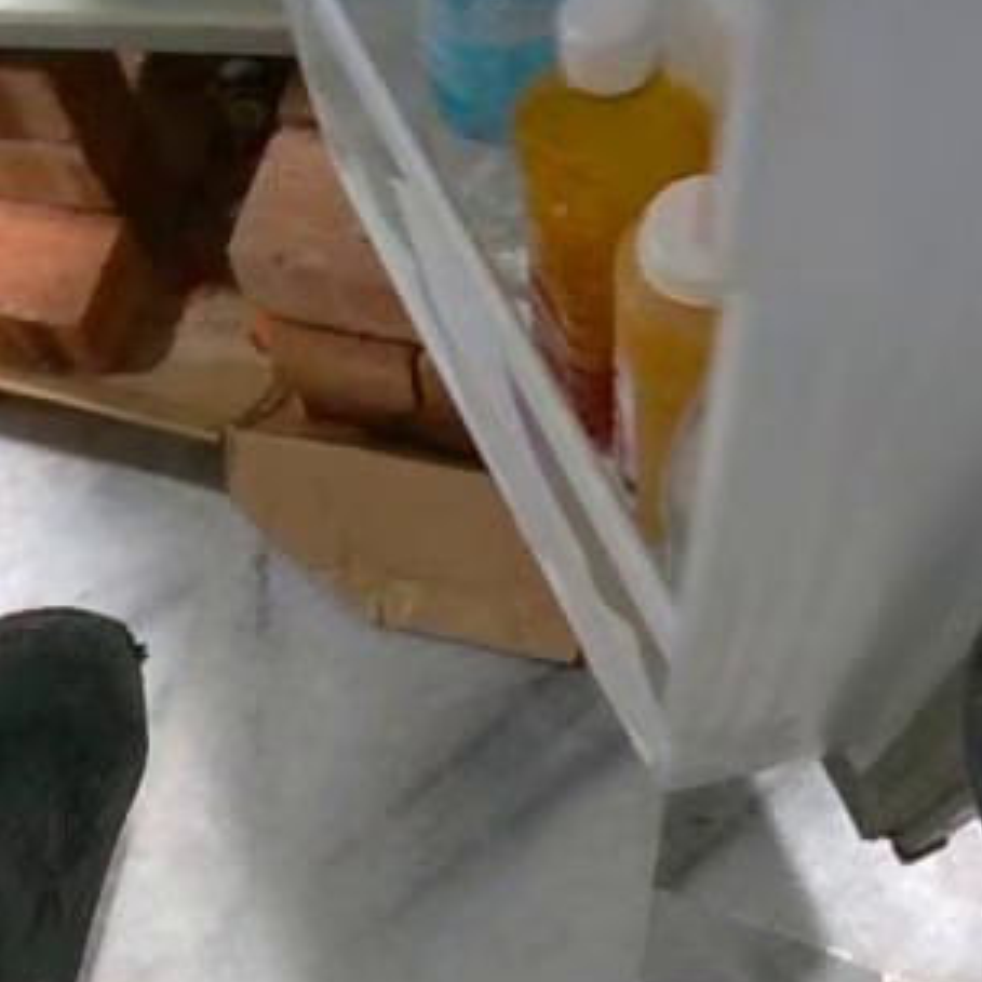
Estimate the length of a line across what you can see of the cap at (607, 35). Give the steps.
Real size ≈ 2.7 cm
Edges: (559, 35), (656, 35)
Size in the image = 656 - 559 = 97 px
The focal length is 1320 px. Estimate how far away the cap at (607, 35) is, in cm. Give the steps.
Depth = focal length · real size / size in the image = 1320 · 2.7 / 97 = 36.7 cm
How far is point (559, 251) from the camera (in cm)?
39.7
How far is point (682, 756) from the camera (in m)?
0.42
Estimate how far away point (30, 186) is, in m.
0.87
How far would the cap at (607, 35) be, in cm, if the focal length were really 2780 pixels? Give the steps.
Depth = focal length · real size / size in the image = 2780 · 2.7 / 97 = 77.4 cm
